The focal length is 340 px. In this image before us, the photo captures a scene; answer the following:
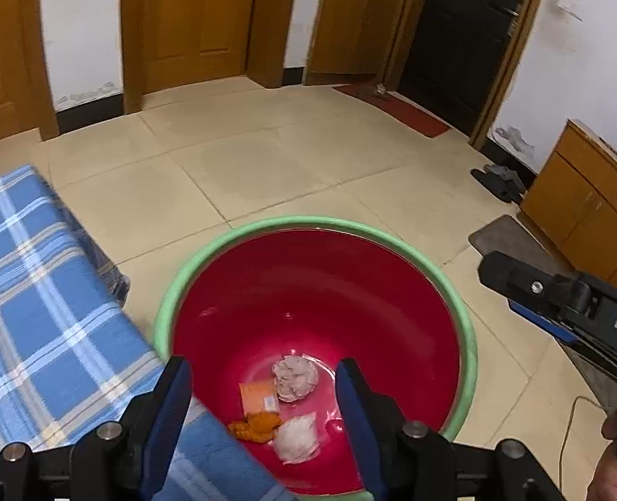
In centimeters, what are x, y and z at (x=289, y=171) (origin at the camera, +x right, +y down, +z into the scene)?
(-7.1, -31.8, 135.0)

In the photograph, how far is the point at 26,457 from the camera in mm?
47

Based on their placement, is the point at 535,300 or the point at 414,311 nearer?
the point at 535,300

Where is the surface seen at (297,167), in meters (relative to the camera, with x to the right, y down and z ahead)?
(-0.040, -0.342, 1.382)

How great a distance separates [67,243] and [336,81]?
242.5 cm

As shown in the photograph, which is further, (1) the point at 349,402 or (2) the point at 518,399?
(2) the point at 518,399

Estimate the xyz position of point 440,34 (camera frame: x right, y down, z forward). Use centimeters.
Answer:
(100.5, -157.4, 201.5)

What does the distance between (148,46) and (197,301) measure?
72.65 inches

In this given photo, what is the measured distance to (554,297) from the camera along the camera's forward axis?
0.113 m

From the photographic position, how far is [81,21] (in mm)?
996

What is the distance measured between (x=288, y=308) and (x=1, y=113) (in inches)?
72.28

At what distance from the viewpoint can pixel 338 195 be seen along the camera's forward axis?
1.295 metres

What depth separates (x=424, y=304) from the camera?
29.9 centimetres

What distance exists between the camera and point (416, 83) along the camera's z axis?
93.08 inches

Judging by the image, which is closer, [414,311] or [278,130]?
[414,311]

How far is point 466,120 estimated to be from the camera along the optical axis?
7.045 ft

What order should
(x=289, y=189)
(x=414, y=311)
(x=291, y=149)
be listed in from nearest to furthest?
(x=414, y=311), (x=289, y=189), (x=291, y=149)

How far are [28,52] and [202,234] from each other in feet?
3.882

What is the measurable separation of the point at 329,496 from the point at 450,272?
107.3 centimetres

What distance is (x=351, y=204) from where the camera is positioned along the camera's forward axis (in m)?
1.274

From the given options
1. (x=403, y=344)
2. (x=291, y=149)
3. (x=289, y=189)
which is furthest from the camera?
(x=291, y=149)

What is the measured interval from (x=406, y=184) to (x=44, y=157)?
1.623 m

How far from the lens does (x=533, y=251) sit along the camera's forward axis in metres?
1.363
